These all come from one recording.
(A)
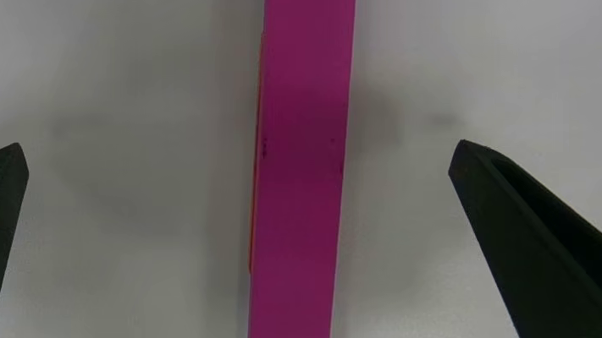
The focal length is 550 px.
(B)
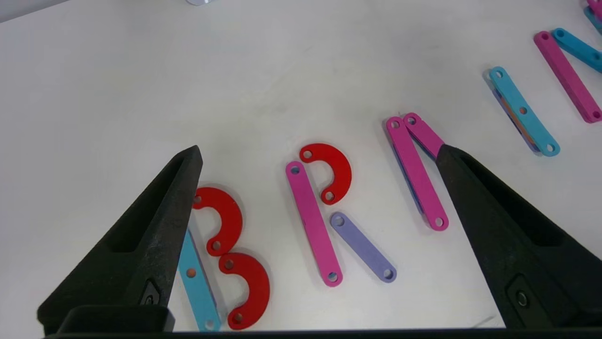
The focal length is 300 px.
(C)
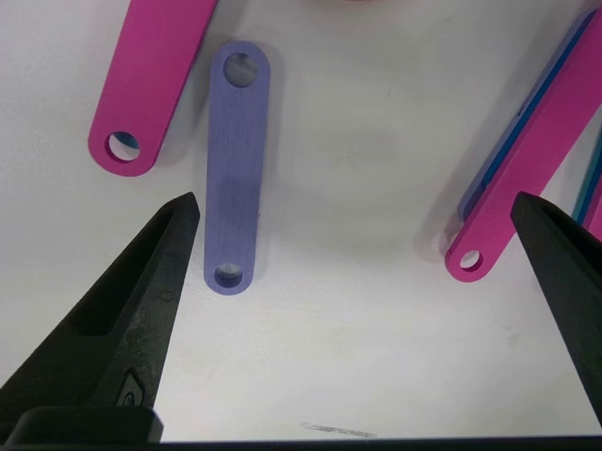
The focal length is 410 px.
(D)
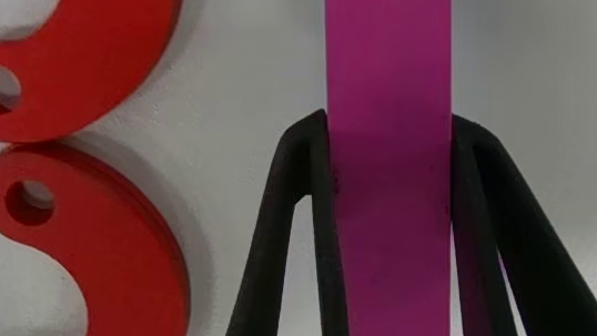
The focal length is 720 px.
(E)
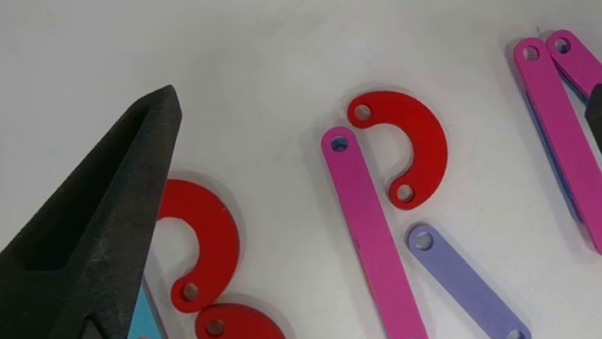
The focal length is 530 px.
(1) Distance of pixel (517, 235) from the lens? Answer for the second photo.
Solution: about 3.1 inches
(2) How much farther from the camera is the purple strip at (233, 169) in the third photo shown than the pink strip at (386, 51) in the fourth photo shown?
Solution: 1.0 inches
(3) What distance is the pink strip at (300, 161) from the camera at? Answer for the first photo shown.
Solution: about 5.0 inches
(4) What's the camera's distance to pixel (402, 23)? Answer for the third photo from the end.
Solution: about 5.1 inches
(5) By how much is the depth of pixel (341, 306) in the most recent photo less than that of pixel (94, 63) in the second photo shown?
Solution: 2.5 inches
